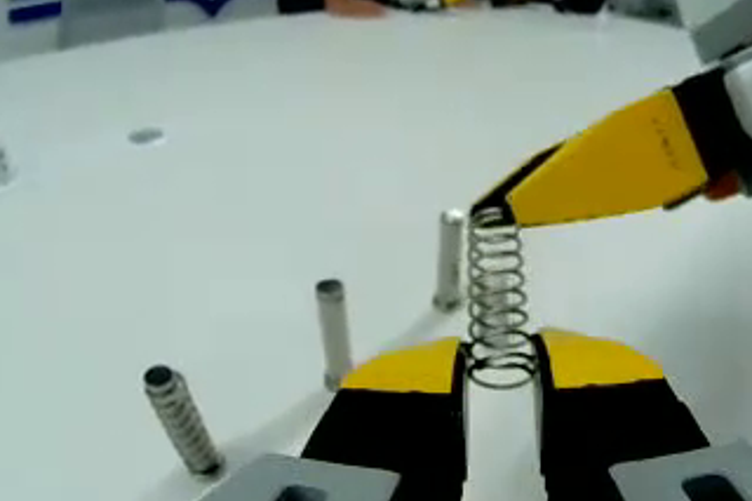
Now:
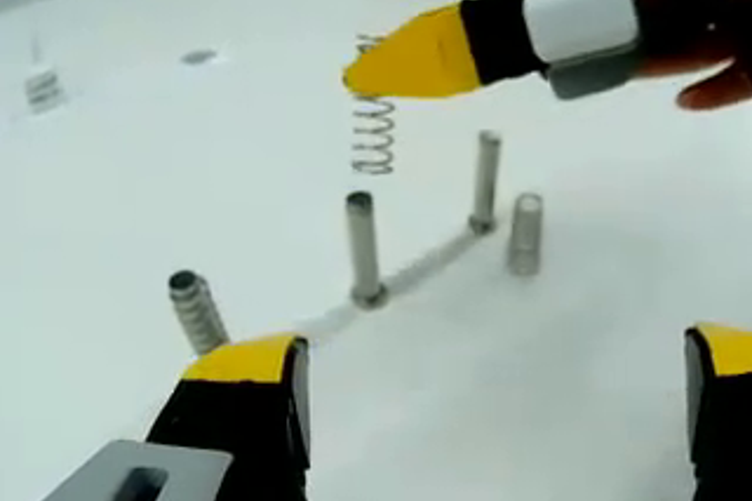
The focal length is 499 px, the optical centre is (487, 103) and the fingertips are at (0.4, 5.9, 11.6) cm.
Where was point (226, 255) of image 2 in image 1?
[191, 345]
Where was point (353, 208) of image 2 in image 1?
[323, 295]
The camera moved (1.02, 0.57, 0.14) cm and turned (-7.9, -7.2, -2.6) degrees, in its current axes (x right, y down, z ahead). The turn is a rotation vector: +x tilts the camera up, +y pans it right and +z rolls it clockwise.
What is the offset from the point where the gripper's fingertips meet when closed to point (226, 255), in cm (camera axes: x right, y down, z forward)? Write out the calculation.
Match in image 1: (191, 345)
Lens distortion: too large to triangulate
Estimated depth: about 22.6 cm
Right of the camera: about -13.6 cm
Down from the camera: about 7.9 cm
From the fingertips = (right, down, depth) - fingertips = (-13.6, 7.9, 22.6) - (0.4, 5.9, 11.6) = (-14.0, 2.0, 11.0) cm
Would the fingertips close on that exact spot? no
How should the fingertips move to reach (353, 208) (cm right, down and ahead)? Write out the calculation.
Match in image 1: (323, 295)
Lens distortion: too large to triangulate
Estimated depth: about 18.9 cm
Right of the camera: about -5.3 cm
Down from the camera: about 4.1 cm
From the fingertips = (right, down, depth) - fingertips = (-5.3, 4.1, 18.9) - (0.4, 5.9, 11.6) = (-5.7, -1.8, 7.3) cm
Would the fingertips close on that exact spot? no
